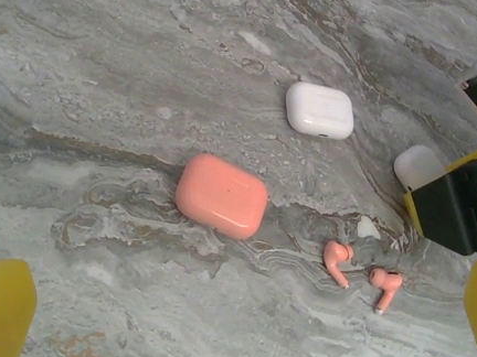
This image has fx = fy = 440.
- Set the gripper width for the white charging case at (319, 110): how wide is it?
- 2.3 inches.
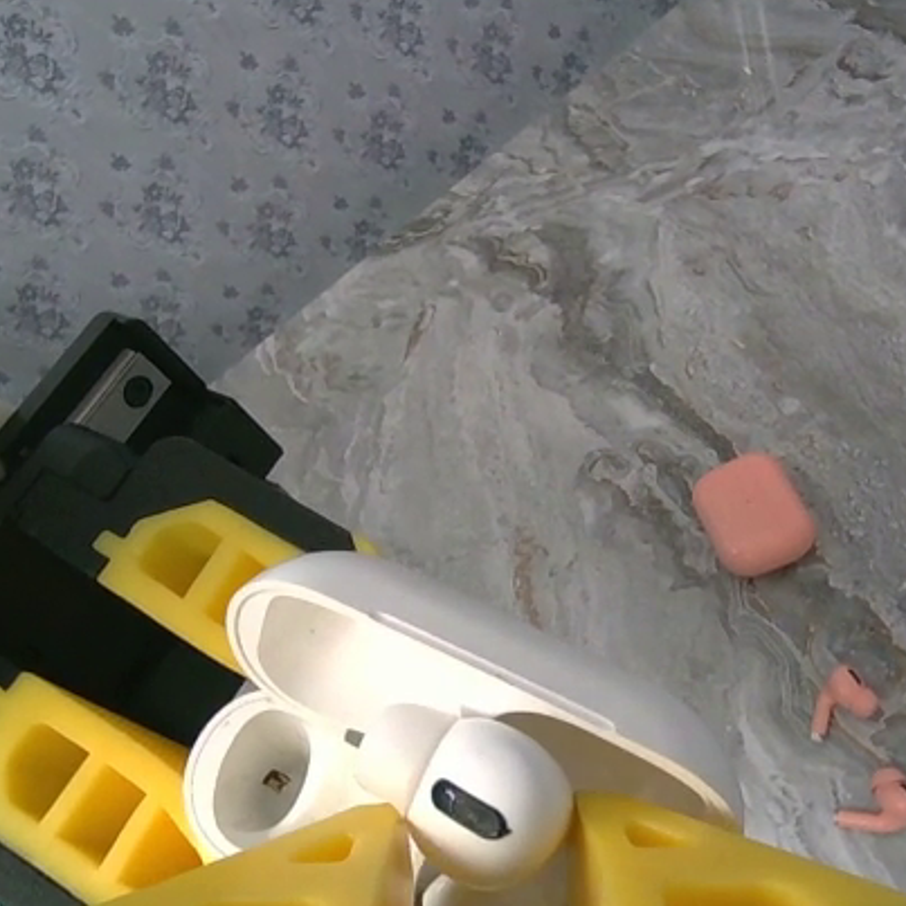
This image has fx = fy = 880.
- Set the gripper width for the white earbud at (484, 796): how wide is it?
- 0.6 inches.
